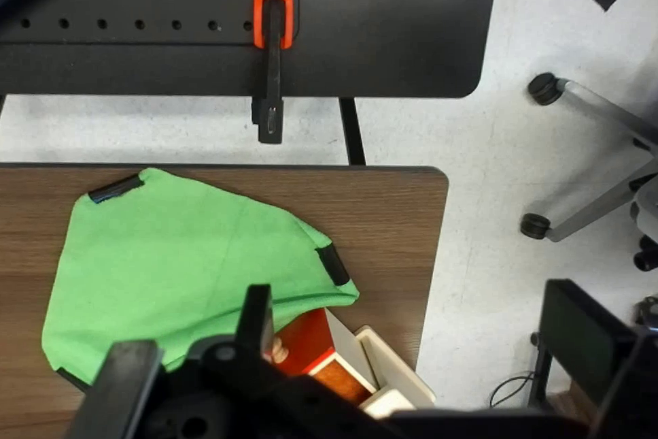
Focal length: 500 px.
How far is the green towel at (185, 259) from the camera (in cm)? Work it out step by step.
Real span ≈ 26.6 cm
Opposite edges: (47, 310), (298, 218)
Span in the image = √((298 − 47)² + (310 − 218)²) = 267 px
Distance = focal length × real span / span in the image = 500 × 26.6 / 267 = 49.8 cm
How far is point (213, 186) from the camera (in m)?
0.460
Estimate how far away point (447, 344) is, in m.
1.496
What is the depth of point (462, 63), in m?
0.411
